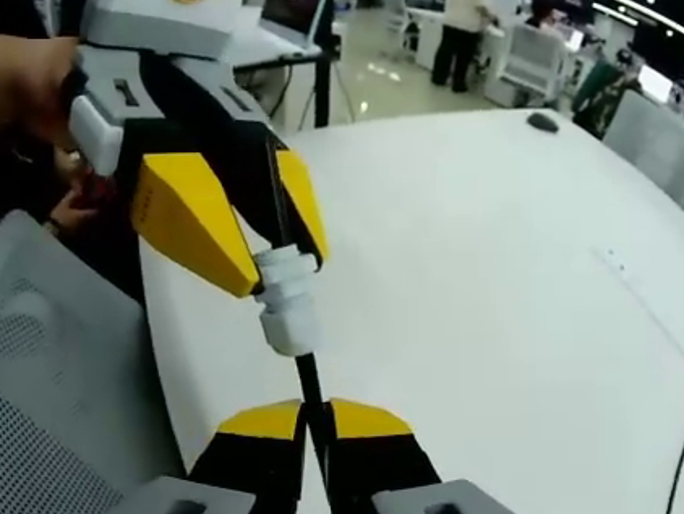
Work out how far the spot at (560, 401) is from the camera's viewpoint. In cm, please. approximately 26.4 cm
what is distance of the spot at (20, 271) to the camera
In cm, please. approximately 16.6 cm
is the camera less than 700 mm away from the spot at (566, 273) yes
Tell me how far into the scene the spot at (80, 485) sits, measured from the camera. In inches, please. approximately 5.4 in
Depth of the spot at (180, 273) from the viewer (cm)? approximately 33.3 cm
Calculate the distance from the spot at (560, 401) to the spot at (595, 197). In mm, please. approximately 485 mm
